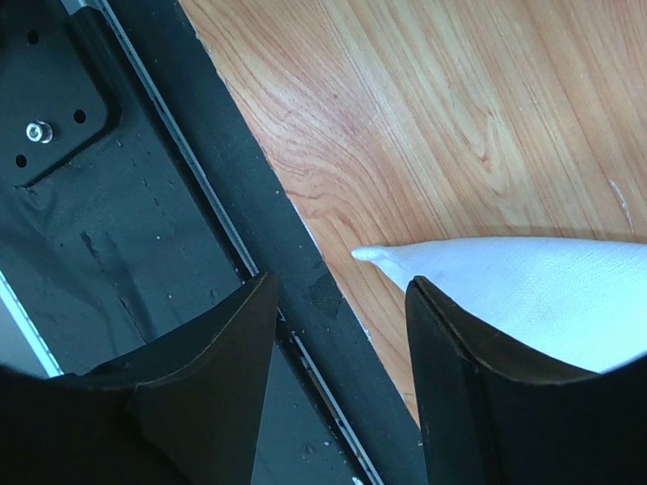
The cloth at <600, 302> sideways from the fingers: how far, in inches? For the cloth at <600, 302>: 4.2 in right.
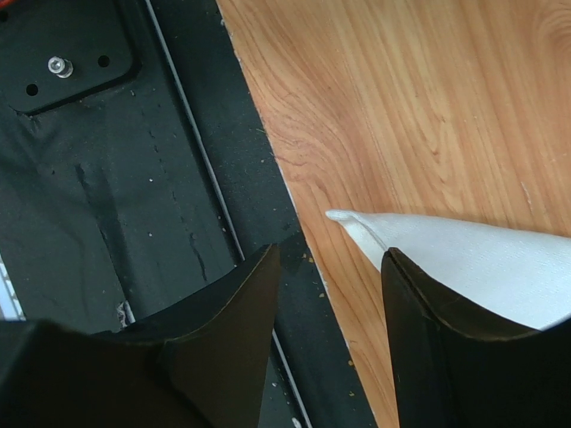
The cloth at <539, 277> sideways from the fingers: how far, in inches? For the cloth at <539, 277>: 4.4 in right.
